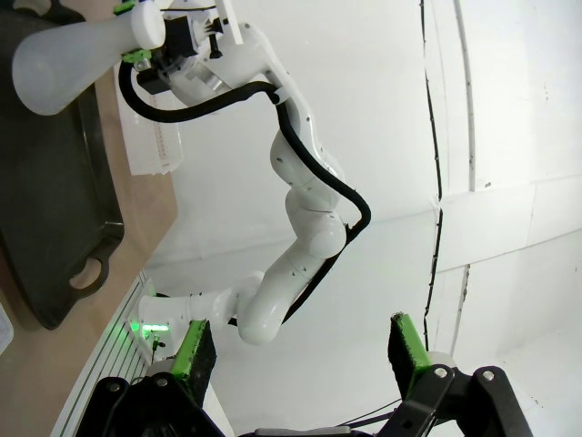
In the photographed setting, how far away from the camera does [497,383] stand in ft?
0.269

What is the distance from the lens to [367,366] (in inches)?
74.80

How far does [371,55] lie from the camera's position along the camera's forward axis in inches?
54.79

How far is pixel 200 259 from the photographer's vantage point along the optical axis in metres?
1.713

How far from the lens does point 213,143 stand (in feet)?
4.917

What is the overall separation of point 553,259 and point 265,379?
86.47 inches

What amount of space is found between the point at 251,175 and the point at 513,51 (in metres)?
1.676

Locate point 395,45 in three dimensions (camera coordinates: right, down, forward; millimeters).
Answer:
(503, -858, 1385)

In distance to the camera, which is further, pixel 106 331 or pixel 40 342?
pixel 106 331

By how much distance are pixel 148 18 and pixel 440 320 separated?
213.9 centimetres

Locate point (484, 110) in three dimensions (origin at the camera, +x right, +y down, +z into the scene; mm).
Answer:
(1056, -613, 1521)

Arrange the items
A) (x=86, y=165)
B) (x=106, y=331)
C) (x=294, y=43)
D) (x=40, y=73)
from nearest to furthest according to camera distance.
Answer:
(x=40, y=73)
(x=86, y=165)
(x=106, y=331)
(x=294, y=43)

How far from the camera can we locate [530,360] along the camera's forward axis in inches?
77.03

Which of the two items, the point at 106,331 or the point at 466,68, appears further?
the point at 466,68

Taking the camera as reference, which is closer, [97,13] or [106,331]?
[97,13]

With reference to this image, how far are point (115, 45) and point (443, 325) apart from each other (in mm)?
2194

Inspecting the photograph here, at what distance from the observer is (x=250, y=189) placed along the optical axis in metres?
1.593

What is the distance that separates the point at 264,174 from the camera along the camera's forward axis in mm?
1574

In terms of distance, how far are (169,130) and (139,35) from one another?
0.572 meters

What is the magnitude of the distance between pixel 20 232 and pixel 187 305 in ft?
2.263

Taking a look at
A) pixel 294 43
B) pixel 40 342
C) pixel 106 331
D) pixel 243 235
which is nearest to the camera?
pixel 40 342

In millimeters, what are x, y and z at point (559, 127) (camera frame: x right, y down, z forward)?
(1750, -617, 1575)

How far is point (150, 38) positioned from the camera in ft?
0.842
